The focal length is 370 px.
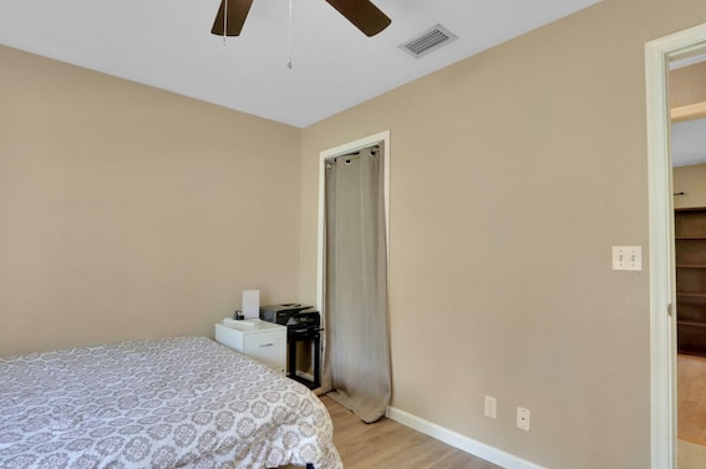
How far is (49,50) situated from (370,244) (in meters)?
2.55

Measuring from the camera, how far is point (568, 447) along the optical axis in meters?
1.93

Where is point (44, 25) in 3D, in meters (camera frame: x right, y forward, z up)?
(-1.78, 2.10, 1.20)

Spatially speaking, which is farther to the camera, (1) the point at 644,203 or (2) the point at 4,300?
(2) the point at 4,300

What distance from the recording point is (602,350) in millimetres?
1842

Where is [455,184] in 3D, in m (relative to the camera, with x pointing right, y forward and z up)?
(0.68, 2.49, 0.33)

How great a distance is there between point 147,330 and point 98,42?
2.00 meters

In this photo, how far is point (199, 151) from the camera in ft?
10.2

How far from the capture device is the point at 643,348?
1.72 metres

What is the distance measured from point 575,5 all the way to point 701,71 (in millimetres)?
1026

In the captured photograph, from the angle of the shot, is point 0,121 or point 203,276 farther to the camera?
point 203,276

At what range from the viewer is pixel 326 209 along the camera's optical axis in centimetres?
349

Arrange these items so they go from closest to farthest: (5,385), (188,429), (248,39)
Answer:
(188,429) < (5,385) < (248,39)

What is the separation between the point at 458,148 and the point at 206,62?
5.95 ft

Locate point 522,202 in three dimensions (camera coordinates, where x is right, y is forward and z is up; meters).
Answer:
(0.98, 2.16, 0.19)

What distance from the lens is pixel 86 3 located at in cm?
191

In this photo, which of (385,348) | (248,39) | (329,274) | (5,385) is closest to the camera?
(5,385)

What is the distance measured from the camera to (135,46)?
2.32 m

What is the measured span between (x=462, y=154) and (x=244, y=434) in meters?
2.03

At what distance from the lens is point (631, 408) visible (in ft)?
5.70

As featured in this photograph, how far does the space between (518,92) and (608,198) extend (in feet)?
2.62

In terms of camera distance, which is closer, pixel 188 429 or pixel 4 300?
pixel 188 429

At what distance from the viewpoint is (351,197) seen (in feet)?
10.5
